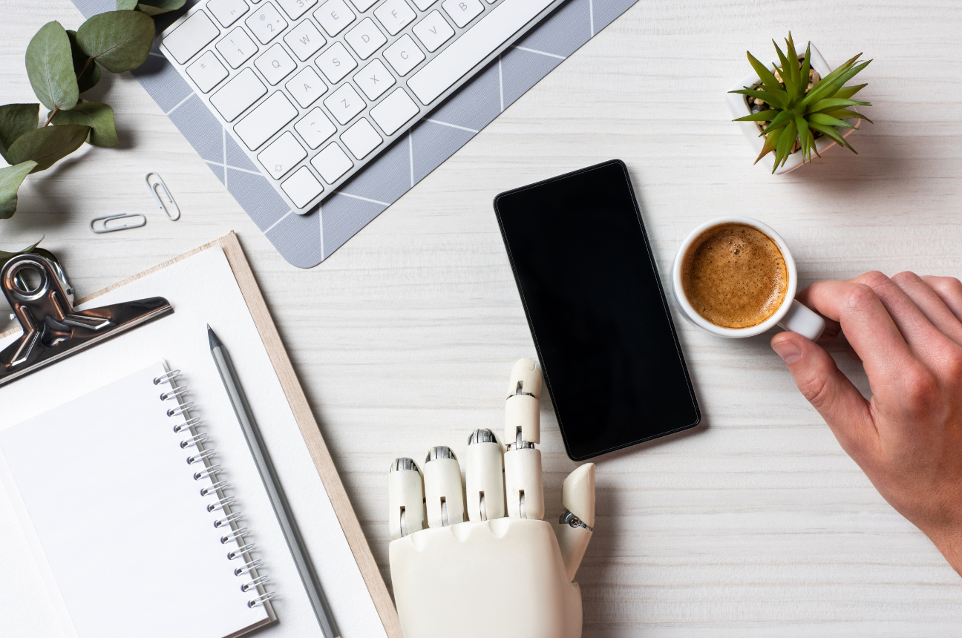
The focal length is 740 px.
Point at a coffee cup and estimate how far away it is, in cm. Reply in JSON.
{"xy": [738, 289], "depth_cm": 38.6}
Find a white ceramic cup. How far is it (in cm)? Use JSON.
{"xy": [781, 315], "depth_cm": 36.7}
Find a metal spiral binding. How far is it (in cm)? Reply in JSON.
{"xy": [215, 491], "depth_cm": 38.8}
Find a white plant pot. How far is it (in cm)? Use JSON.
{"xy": [754, 130], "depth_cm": 39.8}
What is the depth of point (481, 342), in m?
0.41
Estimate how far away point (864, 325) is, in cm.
36.7
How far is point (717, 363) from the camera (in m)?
0.41
